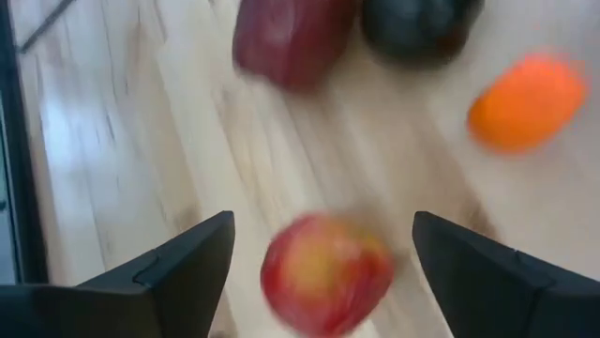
If this photo is mirrored horizontally, which side of the round fruit at (532, 101) will the large dark red fruit at (291, 37) be on, right or left?
1: left
2: right
2
Seen by the camera, which item is not farther right, the large dark red fruit at (291, 37) or the round fruit at (532, 101)?
1: the large dark red fruit
2: the round fruit
1
A scan reads the image's pixels row by row starting from the bottom. Which does it reach first, the round fruit at (532, 101) or the large dark red fruit at (291, 37)?
1: the large dark red fruit
2: the round fruit
2
